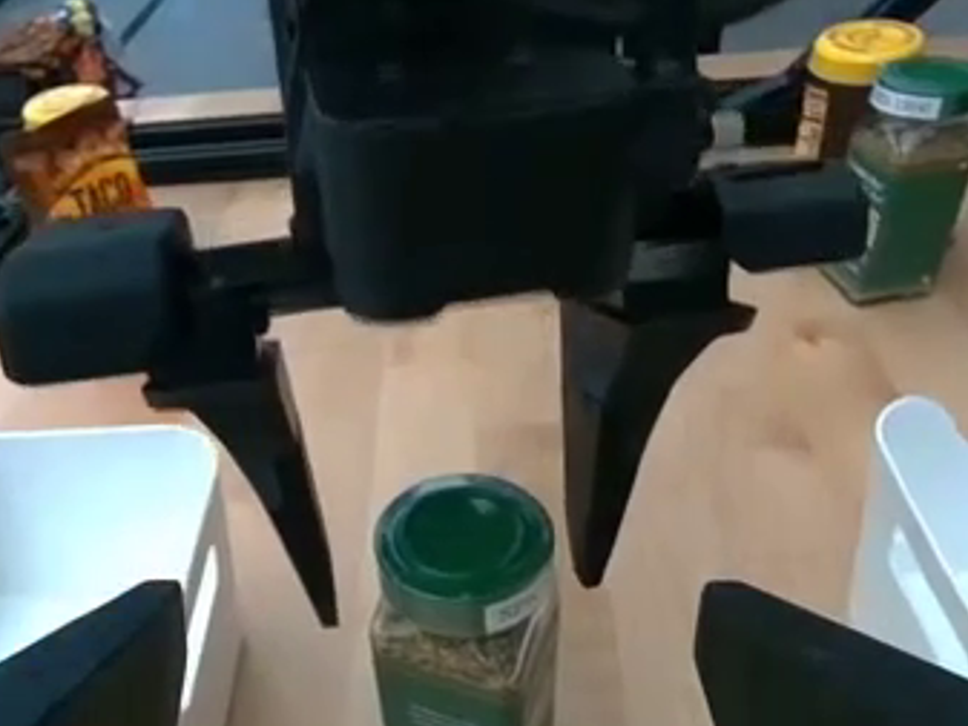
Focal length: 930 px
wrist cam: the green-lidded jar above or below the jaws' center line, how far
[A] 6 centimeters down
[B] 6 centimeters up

[A] 6 centimeters down

